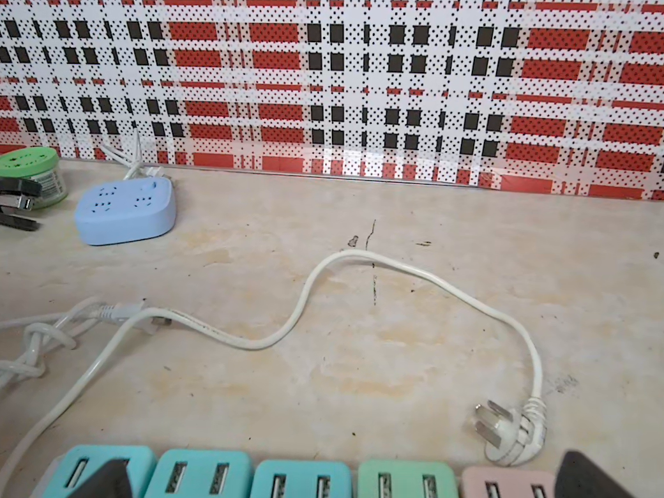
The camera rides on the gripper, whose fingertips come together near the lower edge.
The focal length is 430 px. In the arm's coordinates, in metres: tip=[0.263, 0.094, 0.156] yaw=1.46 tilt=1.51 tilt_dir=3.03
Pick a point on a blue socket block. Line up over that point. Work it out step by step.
Blue socket block: at (302, 492)
Where the gripper would land: below the image
Offset right in the image ≈ -0.013 m
Offset up in the image ≈ 0.043 m
Image right, in the arm's axes = (cos(yaw), sin(yaw)) = (cos(1.46), sin(1.46)) = (0.111, 0.994)
Image up, in the arm's axes = (-sin(yaw), cos(yaw)) = (-0.994, 0.111)
Move = offset right · image right + offset up · image up = -0.013 · (0.111, 0.994) + 0.043 · (-0.994, 0.111) = (-0.044, -0.008) m
Target = tip + move = (0.263, 0.094) + (-0.044, -0.008) = (0.219, 0.086) m
Distance to move = √((-0.044)² + (-0.008)²) = 0.045 m
Already lined up (within 0.02 m)? 0.045 ≥ 0.02, so no
